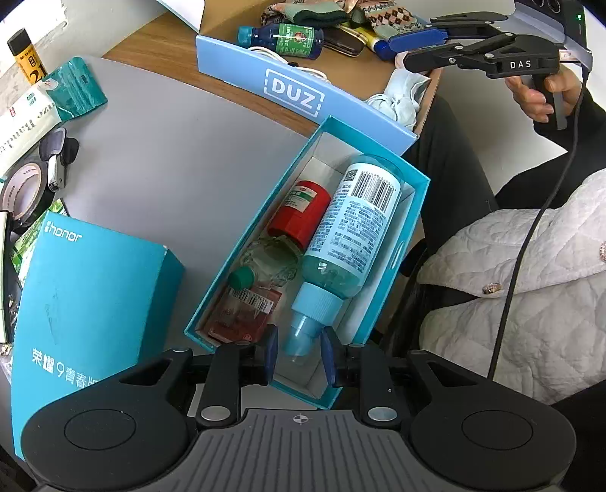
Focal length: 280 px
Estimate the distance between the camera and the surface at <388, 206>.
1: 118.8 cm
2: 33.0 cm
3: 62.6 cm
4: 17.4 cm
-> 4: 17.4 cm
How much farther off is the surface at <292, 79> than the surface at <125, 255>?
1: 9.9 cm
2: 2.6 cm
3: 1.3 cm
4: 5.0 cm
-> 1: 9.9 cm
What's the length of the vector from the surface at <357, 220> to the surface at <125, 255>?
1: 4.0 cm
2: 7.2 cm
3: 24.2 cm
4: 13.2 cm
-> 4: 13.2 cm
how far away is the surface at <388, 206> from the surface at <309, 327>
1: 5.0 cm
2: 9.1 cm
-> 2: 9.1 cm
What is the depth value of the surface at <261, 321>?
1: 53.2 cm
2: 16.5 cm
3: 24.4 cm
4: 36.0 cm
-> 2: 16.5 cm
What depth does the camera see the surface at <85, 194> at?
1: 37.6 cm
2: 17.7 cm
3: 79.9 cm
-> 2: 17.7 cm
